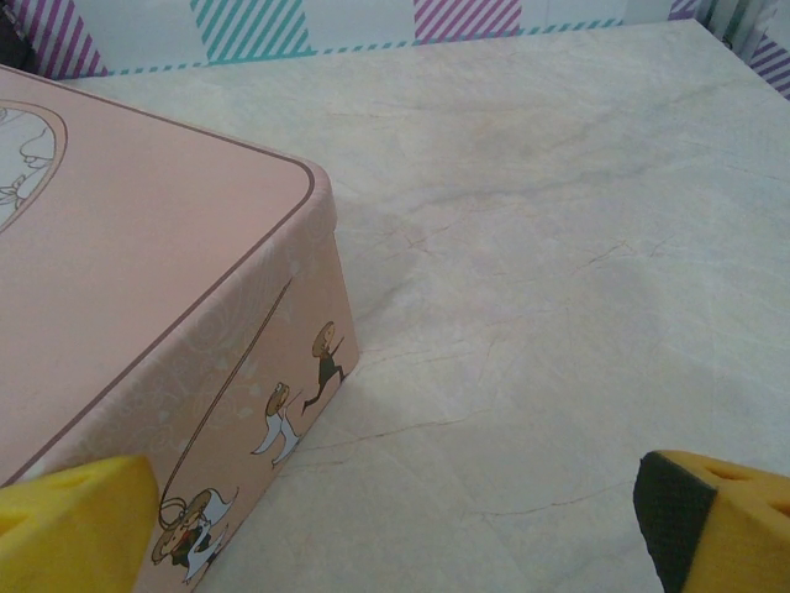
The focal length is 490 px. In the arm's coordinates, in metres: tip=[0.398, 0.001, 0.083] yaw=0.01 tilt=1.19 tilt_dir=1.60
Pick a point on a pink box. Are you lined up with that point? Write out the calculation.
Pink box: pixel (136, 310)
Spot straight below the gripper: (410, 571)
Gap right in the picture ≈ -0.056 m
Gap up in the picture ≈ 0.033 m
Picture right, in the arm's axes = (cos(yaw), sin(yaw)) = (cos(0.01), sin(0.01)) = (1.000, 0.010)
Picture up, in the arm's axes = (-sin(yaw), cos(yaw)) = (-0.010, 1.000)
Move = gap right * picture right + gap up * picture up = -0.056 * (1.000, 0.010) + 0.033 * (-0.010, 1.000) = (-0.056, 0.032) m
Goal = tip + move = (0.398, 0.001) + (-0.056, 0.032) = (0.342, 0.033) m
Distance to move = sqrt((-0.056)^2 + 0.032^2) = 0.064 m
Lined up (within 0.02 m)? 0.064 >= 0.02, so no
